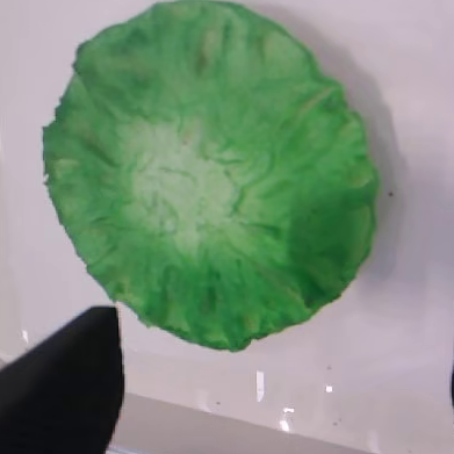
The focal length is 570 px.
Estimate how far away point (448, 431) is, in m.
0.214
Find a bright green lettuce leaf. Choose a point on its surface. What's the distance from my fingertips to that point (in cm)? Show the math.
Where the fingertips would meet: at (286, 342), depth ≈ 12.2 cm
Bright green lettuce leaf: at (211, 182), depth ≈ 19.6 cm
Ahead = object depth - fingertip depth = 19.6 - 12.2 = 7.4 cm
Right of the fingertips ≈ -2.6 cm
Down from the fingertips ≈ -4.0 cm
Total distance = √(ahead² + right² + down²) = √(7.4² + (-2.6)² + (-4.0)²) = 8.8 cm
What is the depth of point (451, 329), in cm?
20.3
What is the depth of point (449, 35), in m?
0.179
